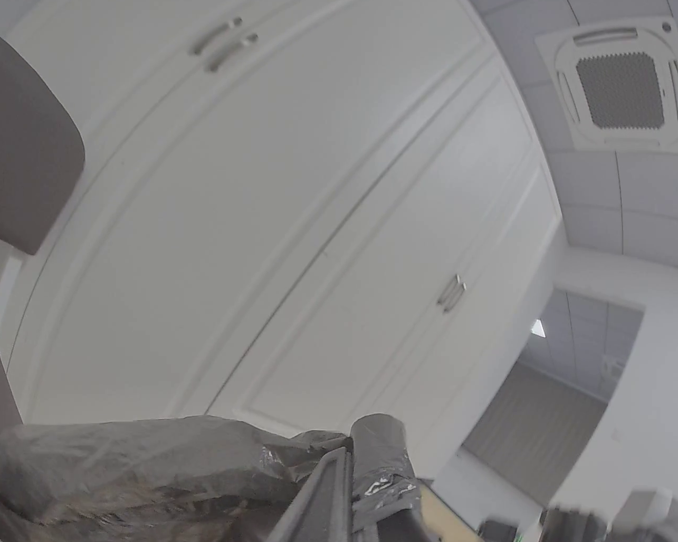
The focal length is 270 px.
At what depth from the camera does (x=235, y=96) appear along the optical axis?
0.42 meters

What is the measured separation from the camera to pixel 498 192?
77.4cm

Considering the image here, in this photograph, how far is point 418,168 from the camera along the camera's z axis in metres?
0.62

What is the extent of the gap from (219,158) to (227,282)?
0.21 meters

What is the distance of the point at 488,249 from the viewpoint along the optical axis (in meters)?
0.80

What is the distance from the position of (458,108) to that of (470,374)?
2.854 feet

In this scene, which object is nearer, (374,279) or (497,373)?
(374,279)

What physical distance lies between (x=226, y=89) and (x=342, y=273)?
412 mm

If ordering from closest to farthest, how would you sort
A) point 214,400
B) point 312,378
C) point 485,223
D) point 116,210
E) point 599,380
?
1. point 116,210
2. point 214,400
3. point 312,378
4. point 485,223
5. point 599,380

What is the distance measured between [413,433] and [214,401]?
0.67 m

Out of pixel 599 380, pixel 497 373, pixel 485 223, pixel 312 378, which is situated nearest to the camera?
pixel 312 378

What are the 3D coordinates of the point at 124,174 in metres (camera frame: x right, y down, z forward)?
(-0.341, -0.166, 0.369)

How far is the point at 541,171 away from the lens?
2.891 feet

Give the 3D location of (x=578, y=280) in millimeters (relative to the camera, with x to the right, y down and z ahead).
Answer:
(2219, 5, 2024)

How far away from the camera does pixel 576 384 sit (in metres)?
3.89

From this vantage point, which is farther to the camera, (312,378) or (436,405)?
(436,405)

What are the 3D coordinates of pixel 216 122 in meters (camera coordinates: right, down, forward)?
(-0.205, -0.256, 0.421)

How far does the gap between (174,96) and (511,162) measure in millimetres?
922

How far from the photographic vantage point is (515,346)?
2.05 metres

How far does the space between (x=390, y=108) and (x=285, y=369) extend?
61.2 centimetres

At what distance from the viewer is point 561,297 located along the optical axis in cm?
290.0

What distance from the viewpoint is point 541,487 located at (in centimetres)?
322.6

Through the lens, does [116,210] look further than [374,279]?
No
